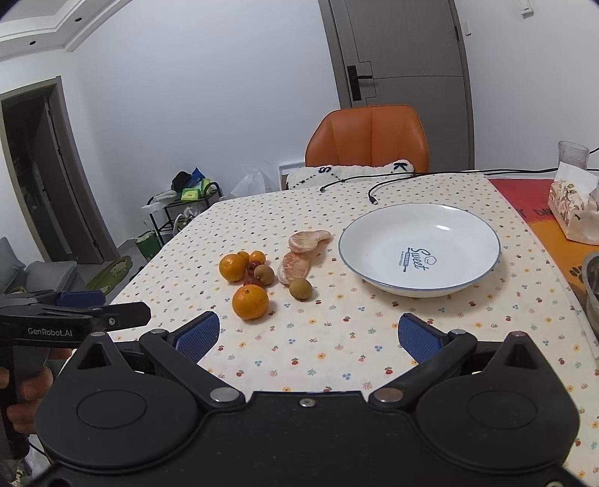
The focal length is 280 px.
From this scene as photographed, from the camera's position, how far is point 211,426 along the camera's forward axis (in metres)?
0.045

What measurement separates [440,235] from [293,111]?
64.24 inches

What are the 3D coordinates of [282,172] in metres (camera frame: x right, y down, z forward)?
(-0.181, -0.533, 1.937)

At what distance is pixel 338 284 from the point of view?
34.5 cm

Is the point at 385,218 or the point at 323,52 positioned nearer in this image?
the point at 385,218

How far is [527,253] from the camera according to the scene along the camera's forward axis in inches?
11.84

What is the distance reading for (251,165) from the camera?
1952mm

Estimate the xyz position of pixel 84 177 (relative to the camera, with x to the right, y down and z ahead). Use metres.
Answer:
(-2.182, -0.687, 2.010)

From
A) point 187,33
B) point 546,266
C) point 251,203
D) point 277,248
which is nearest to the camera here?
point 546,266

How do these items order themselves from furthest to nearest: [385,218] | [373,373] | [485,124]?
[485,124] > [385,218] > [373,373]

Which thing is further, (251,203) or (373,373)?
(251,203)

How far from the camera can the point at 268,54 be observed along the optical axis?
1.514 m

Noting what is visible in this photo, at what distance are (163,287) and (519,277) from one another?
0.524 m

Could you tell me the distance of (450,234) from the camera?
0.362m

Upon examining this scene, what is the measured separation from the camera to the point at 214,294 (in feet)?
1.236

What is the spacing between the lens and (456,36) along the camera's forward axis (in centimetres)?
121.6

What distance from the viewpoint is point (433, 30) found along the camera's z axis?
48.72 inches

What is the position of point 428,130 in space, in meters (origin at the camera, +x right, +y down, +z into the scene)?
(0.797, -0.768, 1.609)

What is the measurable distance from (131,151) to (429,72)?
7.955 feet

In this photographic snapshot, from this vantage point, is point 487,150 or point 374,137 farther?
point 487,150

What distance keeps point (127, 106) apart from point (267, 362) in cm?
250.4

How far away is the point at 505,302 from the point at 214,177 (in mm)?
2117

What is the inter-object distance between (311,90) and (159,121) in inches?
48.37
